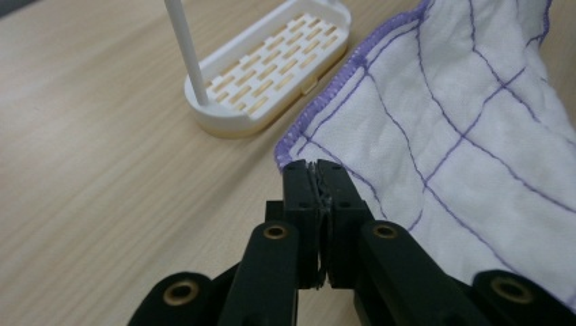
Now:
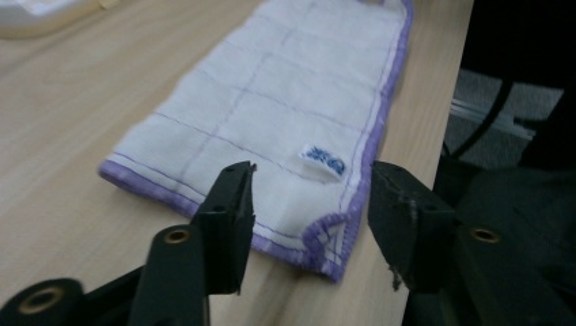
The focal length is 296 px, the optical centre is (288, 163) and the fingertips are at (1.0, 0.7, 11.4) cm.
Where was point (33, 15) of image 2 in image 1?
[251, 120]
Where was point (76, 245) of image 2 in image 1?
out of view
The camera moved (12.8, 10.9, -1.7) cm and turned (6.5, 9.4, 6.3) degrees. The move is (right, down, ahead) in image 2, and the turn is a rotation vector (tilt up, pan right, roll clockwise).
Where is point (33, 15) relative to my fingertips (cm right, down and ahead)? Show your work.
In image 1: (251, 120)
Lens distortion: small
Without the rotation = (251, 120) rotated by (-6.5, -9.4, -6.3) degrees = (198, 160)
Parallax in x = 198 - 33 = 165 px
Pixels from centre = 198 - 288 = -90 px
Depth = (focal length × move right - pixels from centre × move ahead) / parallax = (296 × 12.8 - (-90) × (-1.7)) / 165 = (3788.8 - 153) / 165 = 3635.8 / 165 = 22.0 cm
Right of the camera ≈ -19.1 cm
Down from the camera ≈ -11.0 cm
From the fingertips = (right, down, depth) - fingertips = (-19.1, -11.0, 22.0) - (1.0, 0.7, 11.4) = (-20.1, -11.7, 10.6) cm
If I closed now, would that point be between the fingertips? no
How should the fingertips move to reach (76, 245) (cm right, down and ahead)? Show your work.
In image 1: out of view, so can't triangulate
Estimated depth ≈ 13.7 cm
Right of the camera = (x - centre x) × depth / focal length = (76 - 288) × 13.7 / 296 = -9.8 cm
Down from the camera = (y - centre y) × depth / focal length = (245 - 163) × 13.7 / 296 = 3.8 cm
From the fingertips = (right, down, depth) - fingertips = (-9.8, 3.8, 13.7) - (1.0, 0.7, 11.4) = (-10.8, 3.1, 2.3) cm
If I closed now, would that point be between the fingertips? no
